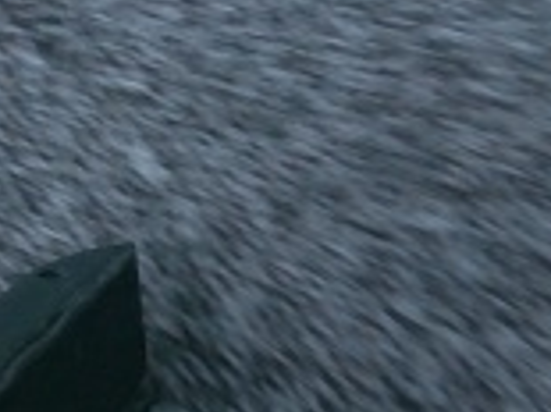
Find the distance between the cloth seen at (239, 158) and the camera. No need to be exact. Approximately 116 mm
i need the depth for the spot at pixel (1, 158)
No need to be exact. Approximately 123 mm
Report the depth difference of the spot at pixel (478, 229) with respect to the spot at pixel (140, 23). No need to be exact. Approximately -32 mm
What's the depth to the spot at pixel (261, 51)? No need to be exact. Approximately 128 mm
